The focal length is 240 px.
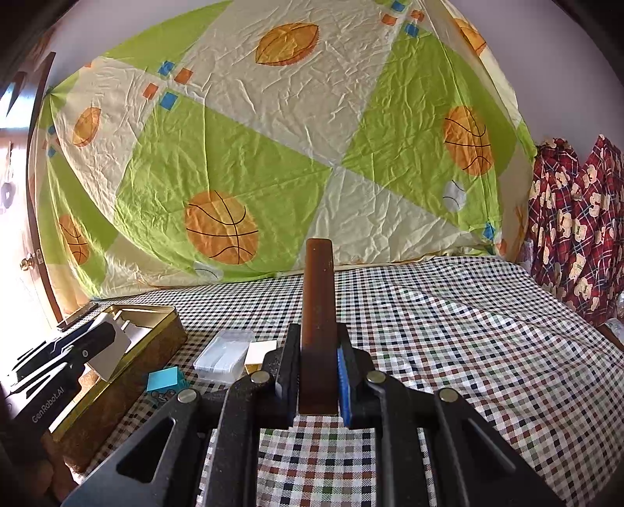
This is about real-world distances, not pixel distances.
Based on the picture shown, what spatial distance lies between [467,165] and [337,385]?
1.686 ft

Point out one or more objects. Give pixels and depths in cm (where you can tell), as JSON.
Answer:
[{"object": "brown bar", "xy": [319, 324], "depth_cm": 11.1}, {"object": "blue block", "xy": [166, 380], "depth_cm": 19.0}, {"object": "tin", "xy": [129, 374], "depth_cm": 19.3}, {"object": "power bank", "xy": [113, 351]}, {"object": "clear plastic case", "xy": [225, 355]}]

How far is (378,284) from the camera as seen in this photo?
16.15 inches

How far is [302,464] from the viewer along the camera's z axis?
0.14 meters

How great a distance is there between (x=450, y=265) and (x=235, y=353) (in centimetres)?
40.3

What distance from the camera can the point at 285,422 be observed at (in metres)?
0.07

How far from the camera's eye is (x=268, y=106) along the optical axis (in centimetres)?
37.1

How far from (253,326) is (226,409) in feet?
0.96

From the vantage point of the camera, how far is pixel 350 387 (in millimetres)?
74

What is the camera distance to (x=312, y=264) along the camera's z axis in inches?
5.20

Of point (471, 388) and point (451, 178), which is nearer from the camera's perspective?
point (471, 388)

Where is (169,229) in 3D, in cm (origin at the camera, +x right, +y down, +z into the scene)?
(-31.0, -8.2, 44.0)

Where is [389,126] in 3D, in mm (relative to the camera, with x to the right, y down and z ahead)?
(143, -272, 387)

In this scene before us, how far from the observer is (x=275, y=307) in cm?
38.9

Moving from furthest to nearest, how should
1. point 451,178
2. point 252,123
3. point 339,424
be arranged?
1. point 451,178
2. point 252,123
3. point 339,424

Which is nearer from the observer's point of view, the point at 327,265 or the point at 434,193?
the point at 327,265

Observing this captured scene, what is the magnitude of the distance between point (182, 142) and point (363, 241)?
0.42m

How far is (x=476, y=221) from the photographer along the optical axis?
1.423 feet
